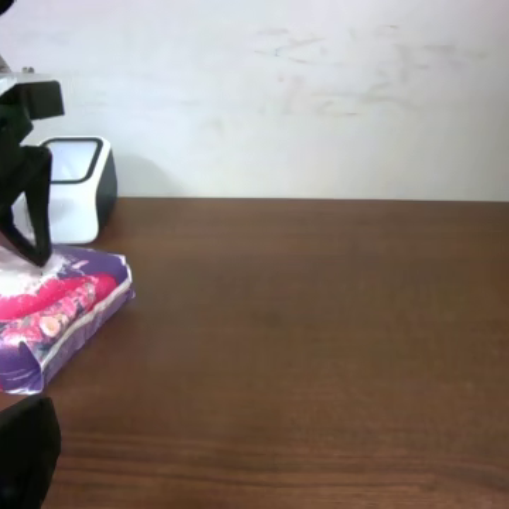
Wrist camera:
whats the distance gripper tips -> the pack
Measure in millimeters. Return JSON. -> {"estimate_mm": 282}
